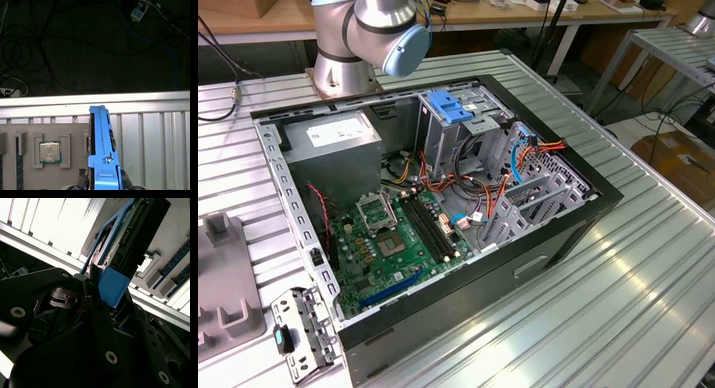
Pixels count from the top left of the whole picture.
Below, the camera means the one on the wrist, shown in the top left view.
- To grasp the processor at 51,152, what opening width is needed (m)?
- ~0.036 m
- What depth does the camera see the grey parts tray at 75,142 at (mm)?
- ~312 mm
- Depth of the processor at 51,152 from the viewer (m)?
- ~0.299 m
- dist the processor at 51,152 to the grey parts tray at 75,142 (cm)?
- ~4.5 cm
